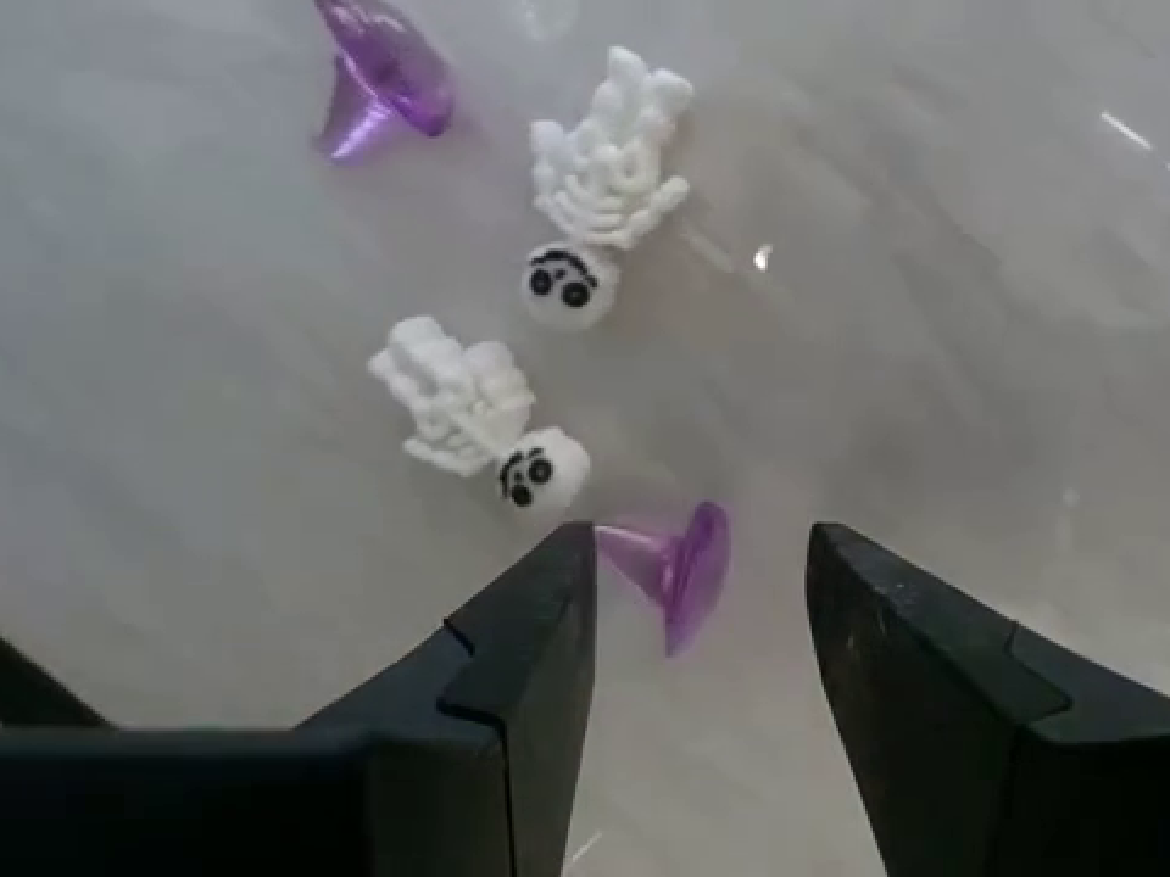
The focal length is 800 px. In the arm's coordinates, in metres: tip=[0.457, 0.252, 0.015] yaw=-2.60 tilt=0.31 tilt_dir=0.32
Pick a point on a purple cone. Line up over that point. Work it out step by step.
Purple cone: at (673, 573)
Spot straight below the gripper: (731, 548)
Error right in the picture ≈ -0.008 m
Error up in the picture ≈ -0.005 m
Picture right, in the arm's axes = (cos(yaw), sin(yaw)) = (cos(-2.60), sin(-2.60)) = (-0.857, -0.516)
Picture up, in the arm's axes = (-sin(yaw), cos(yaw)) = (0.516, -0.857)
Move = error right × picture right + error up × picture up = -0.008 × (-0.857, -0.516) + (-0.005) × (0.516, -0.857) = (0.004, 0.008) m
Goal = tip + move = (0.457, 0.252) + (0.004, 0.008) = (0.461, 0.260) m
Length of the move = √(0.004² + 0.008²) = 0.009 m
Lined up to begin with (within 0.02 m)? 0.009 < 0.02, so yes
